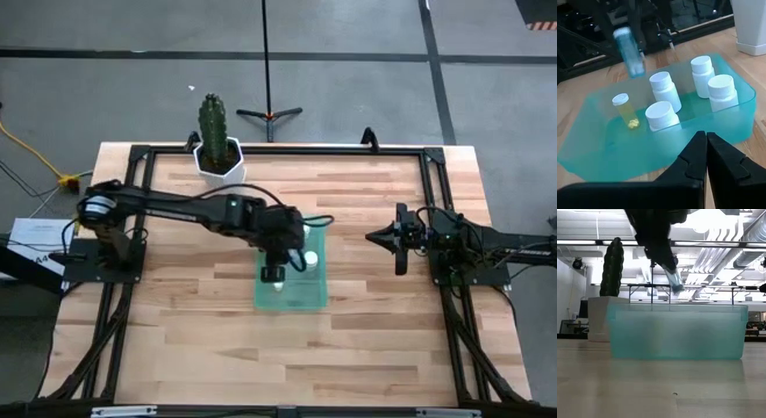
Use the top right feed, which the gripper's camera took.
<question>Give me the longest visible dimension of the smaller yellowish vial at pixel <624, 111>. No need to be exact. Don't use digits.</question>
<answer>sixty-eight millimetres</answer>
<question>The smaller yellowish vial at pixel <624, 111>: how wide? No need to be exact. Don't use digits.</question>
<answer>twenty-five millimetres</answer>
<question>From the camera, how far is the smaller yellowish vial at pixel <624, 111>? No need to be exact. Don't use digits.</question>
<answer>three hundred forty-three millimetres</answer>
